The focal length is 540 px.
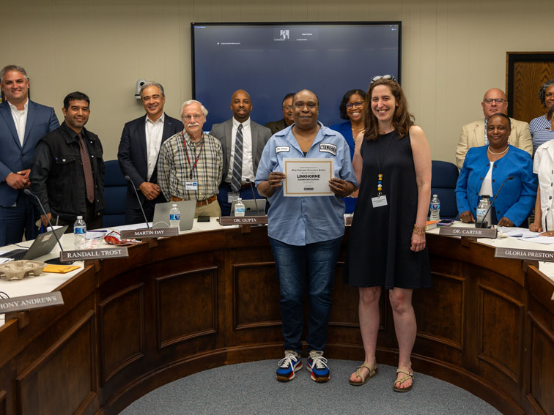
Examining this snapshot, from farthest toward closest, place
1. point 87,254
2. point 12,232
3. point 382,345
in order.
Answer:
point 12,232 > point 382,345 > point 87,254

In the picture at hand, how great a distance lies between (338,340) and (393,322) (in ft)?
1.14

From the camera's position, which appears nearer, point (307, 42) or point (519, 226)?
point (519, 226)

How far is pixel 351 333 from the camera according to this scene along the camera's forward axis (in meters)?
3.15

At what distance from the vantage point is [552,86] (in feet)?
13.0

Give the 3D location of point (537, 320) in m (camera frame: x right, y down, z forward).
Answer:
(1.04, 0.45, 2.13)

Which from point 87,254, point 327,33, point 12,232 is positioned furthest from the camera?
point 327,33

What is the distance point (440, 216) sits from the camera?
14.6ft

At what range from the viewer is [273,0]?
5.02m

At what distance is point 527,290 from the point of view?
223cm

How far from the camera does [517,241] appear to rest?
2.64 m

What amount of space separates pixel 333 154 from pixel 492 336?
1179 millimetres

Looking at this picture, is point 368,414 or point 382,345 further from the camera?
point 382,345

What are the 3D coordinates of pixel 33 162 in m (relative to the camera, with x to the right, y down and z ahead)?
(-1.53, -0.29, 3.41)

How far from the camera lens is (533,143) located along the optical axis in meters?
3.97

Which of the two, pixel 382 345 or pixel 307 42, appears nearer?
pixel 382 345

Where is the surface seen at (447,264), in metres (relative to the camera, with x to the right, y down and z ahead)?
(0.91, 0.31, 2.85)

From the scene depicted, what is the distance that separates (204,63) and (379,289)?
3098 millimetres

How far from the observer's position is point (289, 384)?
9.30 ft

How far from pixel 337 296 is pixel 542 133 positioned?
2043 millimetres

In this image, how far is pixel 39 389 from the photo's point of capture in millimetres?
1760

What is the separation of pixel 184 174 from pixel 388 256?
1416 millimetres

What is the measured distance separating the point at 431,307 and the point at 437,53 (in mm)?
3004
